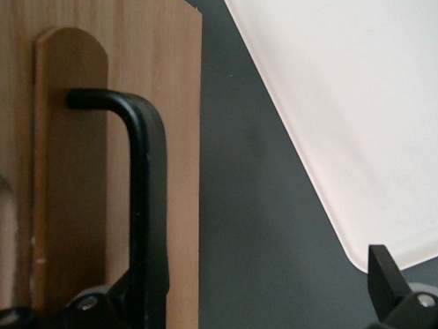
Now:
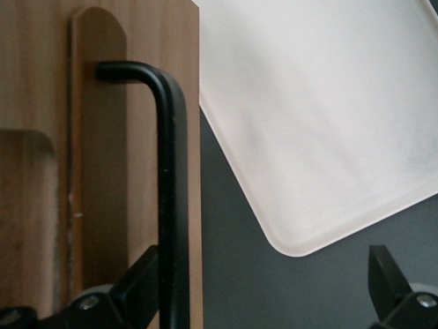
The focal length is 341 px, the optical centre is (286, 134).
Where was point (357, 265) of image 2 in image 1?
out of view
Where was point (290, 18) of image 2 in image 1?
[378, 18]
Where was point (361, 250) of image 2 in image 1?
out of view
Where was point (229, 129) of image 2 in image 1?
[307, 136]
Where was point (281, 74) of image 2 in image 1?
[366, 79]
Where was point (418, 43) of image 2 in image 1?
out of view
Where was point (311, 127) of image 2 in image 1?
[398, 138]
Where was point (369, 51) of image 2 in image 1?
out of view
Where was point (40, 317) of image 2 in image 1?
on the gripper
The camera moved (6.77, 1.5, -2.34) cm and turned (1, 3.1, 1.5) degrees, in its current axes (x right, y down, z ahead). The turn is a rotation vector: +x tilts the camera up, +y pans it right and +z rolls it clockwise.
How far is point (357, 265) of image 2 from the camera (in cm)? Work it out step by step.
In image 1: out of view, so can't triangulate
Estimated depth ≈ 37.2 cm
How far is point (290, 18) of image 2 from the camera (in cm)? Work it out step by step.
In image 1: (378, 18)
Lens distortion: small
Without the rotation = (378, 18) rotated by (-1, -3.1, -1.5) degrees = (355, 24)
Shift in x = 355 − 290 = 65 px
Pixels from centre = 355 − 286 = 69 px
Depth = (focal length × move right − pixels from centre × move ahead) ÷ shift = (341 × 6.77 − 69 × (-2.34)) ÷ 65 = (2308.57 − (-161.46)) ÷ 65 = 2470.03 ÷ 65 = 38.0 cm
